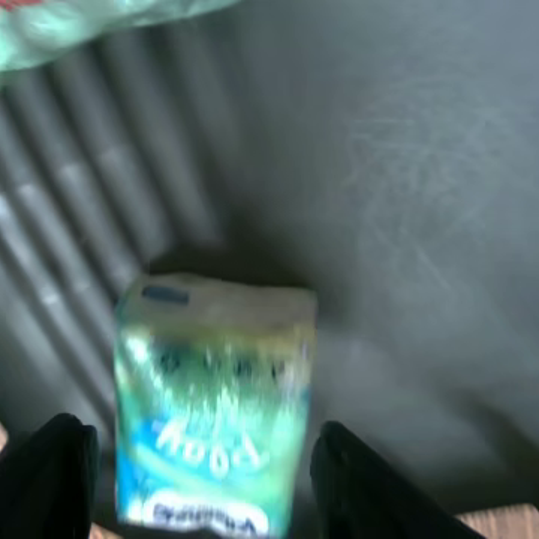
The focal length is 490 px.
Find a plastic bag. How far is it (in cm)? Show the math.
Position in the image: (216, 337)
Endpoints: (118, 398), (306, 414)
Size in the image = sqrt((306 - 118)^2 + (414 - 398)^2) = 189 px
Physical size ≈ 4.6 cm
Distance from the camera = focal length * physical size / size in the image = 490 * 4.6 / 189 = 11.9 cm
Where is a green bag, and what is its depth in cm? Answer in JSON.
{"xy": [20, 32], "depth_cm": 8.8}
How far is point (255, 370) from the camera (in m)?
0.113
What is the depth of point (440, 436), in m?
0.151
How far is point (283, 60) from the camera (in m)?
0.110
